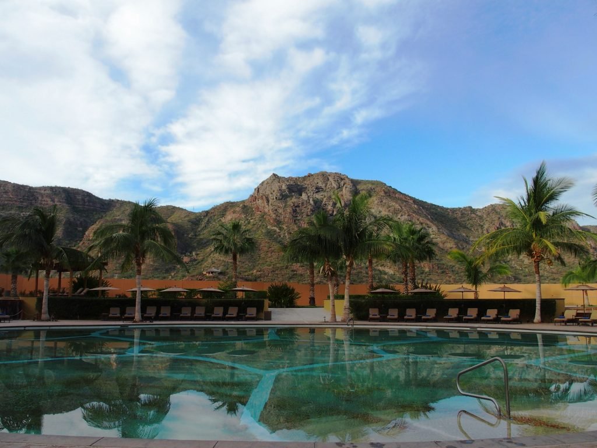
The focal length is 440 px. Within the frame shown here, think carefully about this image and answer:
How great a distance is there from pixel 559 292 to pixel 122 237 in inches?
1294

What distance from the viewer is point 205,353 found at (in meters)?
13.5

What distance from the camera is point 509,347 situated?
15.1 meters

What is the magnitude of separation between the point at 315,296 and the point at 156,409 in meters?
36.3

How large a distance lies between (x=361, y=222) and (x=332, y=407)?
54.2ft

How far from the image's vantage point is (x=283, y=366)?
443 inches

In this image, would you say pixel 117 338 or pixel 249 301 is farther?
pixel 249 301

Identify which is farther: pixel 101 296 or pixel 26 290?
pixel 26 290

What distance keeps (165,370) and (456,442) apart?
24.6 feet

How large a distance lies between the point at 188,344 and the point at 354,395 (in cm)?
912

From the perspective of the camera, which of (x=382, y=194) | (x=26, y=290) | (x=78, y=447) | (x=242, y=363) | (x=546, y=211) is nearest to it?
(x=78, y=447)

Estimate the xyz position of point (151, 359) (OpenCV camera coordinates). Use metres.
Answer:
(-4.02, 3.72, 12.18)

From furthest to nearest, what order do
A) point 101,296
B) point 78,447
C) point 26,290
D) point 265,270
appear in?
point 265,270, point 26,290, point 101,296, point 78,447

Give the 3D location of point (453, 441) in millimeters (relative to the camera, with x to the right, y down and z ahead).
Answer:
(1775, 2481, 5074)

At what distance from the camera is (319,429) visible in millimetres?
6184

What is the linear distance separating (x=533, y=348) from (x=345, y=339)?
6537 mm

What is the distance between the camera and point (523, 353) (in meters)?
13.6

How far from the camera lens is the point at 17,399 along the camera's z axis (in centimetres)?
765

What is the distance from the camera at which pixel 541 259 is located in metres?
22.5

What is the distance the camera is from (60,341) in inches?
642

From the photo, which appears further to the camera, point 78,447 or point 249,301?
point 249,301

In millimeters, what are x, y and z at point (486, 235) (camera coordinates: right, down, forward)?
(9909, 630, 23406)

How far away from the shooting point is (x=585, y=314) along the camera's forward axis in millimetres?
22547
